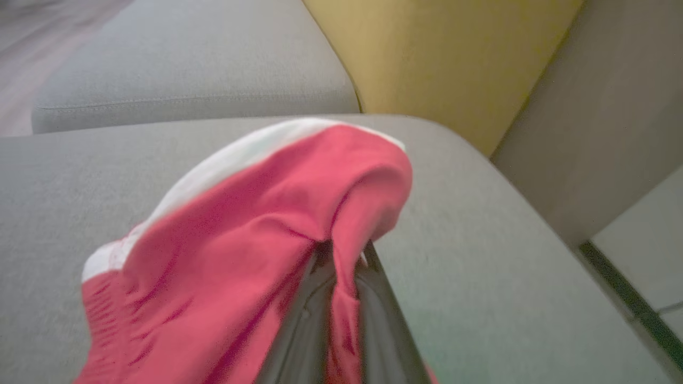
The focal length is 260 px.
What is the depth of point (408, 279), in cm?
19.7
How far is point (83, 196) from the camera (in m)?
0.21
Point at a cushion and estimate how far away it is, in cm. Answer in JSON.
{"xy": [188, 59], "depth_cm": 46.7}
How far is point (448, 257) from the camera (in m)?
0.21
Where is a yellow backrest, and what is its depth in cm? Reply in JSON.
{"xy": [444, 59], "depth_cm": 39.4}
